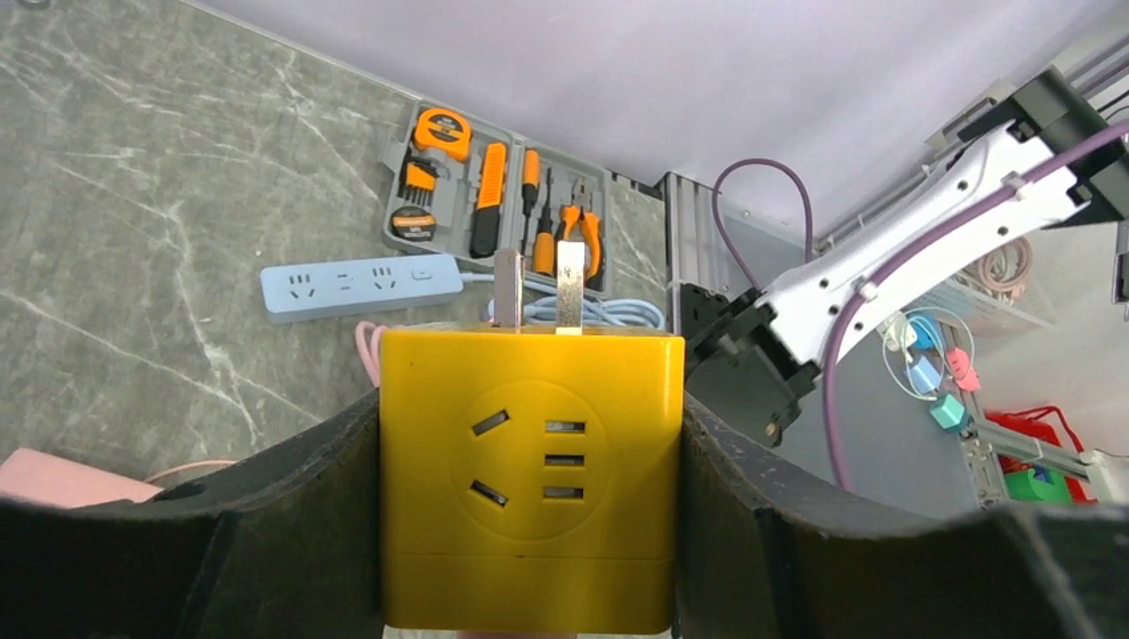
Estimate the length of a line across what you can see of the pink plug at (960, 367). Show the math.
Actual size ≈ 7.1 cm
Edge pixels: (952, 348), (971, 390)
Size in pixels = √((971 − 952)² + (390 − 348)²) = 46 px
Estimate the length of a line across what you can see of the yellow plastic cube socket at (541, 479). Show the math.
Actual size ≈ 5.6 cm
Edge pixels: (381, 476), (675, 482)
Size in pixels = √((675 − 381)² + (482 − 476)²) = 294 px
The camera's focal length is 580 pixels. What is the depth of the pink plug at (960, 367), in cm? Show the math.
Distance = focal length × actual size ÷ size in pixels = 580 × 7.1 ÷ 46 = 89.5 cm
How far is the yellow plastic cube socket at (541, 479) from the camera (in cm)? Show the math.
Distance = focal length × actual size ÷ size in pixels = 580 × 5.6 ÷ 294 = 11.0 cm
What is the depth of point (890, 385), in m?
0.820
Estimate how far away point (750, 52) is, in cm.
65.2
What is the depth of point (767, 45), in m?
0.644
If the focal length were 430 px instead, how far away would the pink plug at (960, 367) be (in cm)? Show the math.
Distance = focal length × actual size ÷ size in pixels = 430 × 7.1 ÷ 46 = 66.4 cm
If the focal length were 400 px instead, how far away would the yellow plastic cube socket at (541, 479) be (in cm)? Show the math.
Distance = focal length × actual size ÷ size in pixels = 400 × 5.6 ÷ 294 = 7.6 cm
